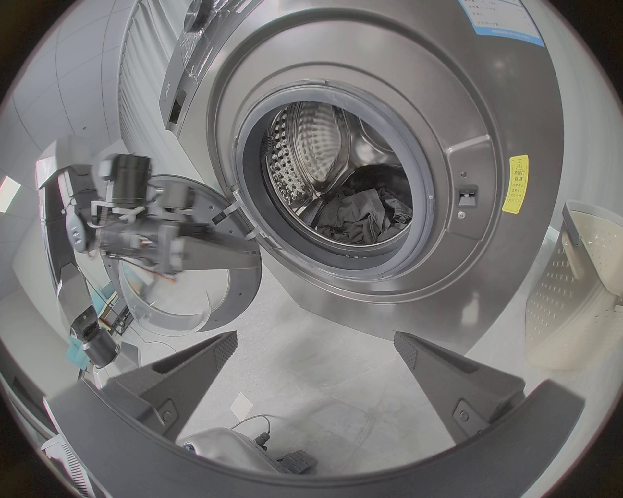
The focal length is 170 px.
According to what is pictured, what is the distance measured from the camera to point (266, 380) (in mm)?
506

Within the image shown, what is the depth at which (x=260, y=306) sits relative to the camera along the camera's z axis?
0.827 meters

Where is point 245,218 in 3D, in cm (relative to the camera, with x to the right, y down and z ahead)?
(-15.2, -6.8, 36.6)

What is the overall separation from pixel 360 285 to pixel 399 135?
27.4 cm

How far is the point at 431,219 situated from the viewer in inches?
6.22

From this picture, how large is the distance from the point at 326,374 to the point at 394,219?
0.497 metres

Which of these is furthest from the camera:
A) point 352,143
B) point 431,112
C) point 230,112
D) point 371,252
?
point 352,143

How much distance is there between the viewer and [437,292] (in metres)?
0.220

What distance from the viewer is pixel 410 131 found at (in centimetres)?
11.5

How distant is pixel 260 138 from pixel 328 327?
1.999 ft

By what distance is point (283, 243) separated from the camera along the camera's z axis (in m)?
0.388

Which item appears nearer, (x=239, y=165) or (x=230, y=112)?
(x=230, y=112)

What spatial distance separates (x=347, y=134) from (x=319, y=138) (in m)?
0.096

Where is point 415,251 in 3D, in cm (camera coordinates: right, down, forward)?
(13.5, 0.4, 20.0)

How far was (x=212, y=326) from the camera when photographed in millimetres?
443

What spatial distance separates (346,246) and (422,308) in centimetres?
20.4

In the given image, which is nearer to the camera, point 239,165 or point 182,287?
point 239,165

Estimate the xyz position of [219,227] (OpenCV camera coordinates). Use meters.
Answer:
(-0.202, -0.046, 0.338)

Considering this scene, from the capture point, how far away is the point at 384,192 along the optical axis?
37.7cm

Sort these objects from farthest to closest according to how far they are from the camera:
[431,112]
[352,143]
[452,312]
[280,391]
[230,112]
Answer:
1. [280,391]
2. [352,143]
3. [452,312]
4. [230,112]
5. [431,112]

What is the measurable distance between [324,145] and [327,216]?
8.63 inches

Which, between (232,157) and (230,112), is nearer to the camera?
(230,112)

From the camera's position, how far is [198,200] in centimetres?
30.0
